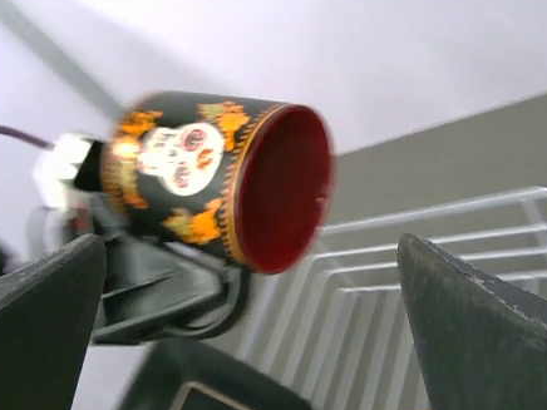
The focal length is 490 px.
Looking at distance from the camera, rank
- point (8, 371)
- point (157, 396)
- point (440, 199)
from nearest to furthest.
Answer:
point (8, 371) < point (157, 396) < point (440, 199)

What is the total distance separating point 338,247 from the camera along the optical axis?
716mm

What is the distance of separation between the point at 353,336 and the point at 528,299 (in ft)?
1.681

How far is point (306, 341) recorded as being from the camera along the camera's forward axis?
2.072 feet

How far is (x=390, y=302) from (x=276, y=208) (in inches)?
13.03

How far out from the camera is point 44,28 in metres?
0.905

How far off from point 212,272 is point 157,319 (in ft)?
0.146

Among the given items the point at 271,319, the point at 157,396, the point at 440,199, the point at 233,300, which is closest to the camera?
the point at 233,300

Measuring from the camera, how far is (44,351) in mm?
107

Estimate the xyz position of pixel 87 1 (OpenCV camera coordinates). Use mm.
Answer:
(-320, -349, 815)

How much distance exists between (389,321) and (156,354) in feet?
0.860

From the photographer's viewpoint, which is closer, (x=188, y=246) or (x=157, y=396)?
(x=188, y=246)

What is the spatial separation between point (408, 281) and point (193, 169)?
158 mm

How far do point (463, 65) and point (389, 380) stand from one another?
42.3 cm

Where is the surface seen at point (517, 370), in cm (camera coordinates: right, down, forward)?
(4.1, 2.8, 8.4)

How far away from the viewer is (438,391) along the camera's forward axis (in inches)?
4.75

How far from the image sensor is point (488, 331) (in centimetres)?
9.4

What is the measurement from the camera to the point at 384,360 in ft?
1.777

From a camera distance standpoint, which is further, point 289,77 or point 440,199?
point 289,77

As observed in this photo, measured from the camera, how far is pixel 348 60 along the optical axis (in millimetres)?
725

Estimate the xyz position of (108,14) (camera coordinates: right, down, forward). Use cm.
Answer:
(-28.4, -32.9, 82.1)

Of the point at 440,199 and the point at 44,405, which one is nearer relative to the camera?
the point at 44,405

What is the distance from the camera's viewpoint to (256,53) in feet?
2.541
